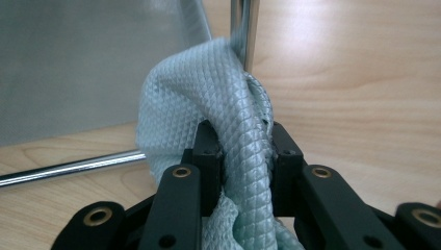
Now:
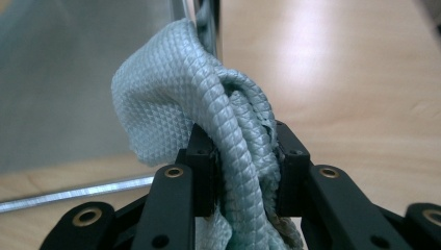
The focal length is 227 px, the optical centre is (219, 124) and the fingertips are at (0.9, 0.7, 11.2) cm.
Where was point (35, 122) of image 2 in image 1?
[25, 90]
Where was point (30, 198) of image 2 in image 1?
[27, 173]
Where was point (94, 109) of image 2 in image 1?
[90, 76]
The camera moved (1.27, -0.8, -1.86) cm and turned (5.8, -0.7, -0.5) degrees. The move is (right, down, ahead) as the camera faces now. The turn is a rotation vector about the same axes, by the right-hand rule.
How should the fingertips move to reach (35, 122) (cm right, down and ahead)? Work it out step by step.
Match in image 1: (25, 90)
Lens distortion: small
Corrected for the turn = (25, 90) rotated by (-5.8, 0.7, 0.5) degrees = (32, 112)
Shift in y = 112 - 122 = -10 px
Pixels from centre = 112 - 124 = -12 px
Depth = (focal length * move down - pixels from centre * move ahead) / shift = (227 * (-0.8) - (-12) * (-1.86)) / (-10) = (-181.6 - 22.32) / (-10) = -203.92 / (-10) = 20.4 cm
Right of the camera ~ -16.7 cm
Down from the camera ~ -0.2 cm
Offset = (right, down, depth) - fingertips = (-16.7, -0.2, 20.4) - (0.9, 0.7, 11.2) = (-17.6, -0.9, 9.2) cm
Is that point where the fingertips would close? no
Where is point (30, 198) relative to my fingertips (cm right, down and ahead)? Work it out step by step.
Match in image 1: (27, 173)
Lens distortion: small
Corrected for the turn = (27, 173) rotated by (-5.8, 0.7, 0.5) degrees = (26, 195)
Shift in x = 26 - 30 = -4 px, too small to triangulate
Estimated depth ~ 16.3 cm
Right of the camera = (x - centre x) * depth / focal length = (30 - 219) * 16.3 / 227 = -13.6 cm
Down from the camera = (y - centre y) * depth / focal length = (198 - 124) * 16.3 / 227 = 5.3 cm
Offset = (right, down, depth) - fingertips = (-13.6, 5.3, 16.3) - (0.9, 0.7, 11.2) = (-14.5, 4.6, 5.1) cm
Is that point where the fingertips would close? no
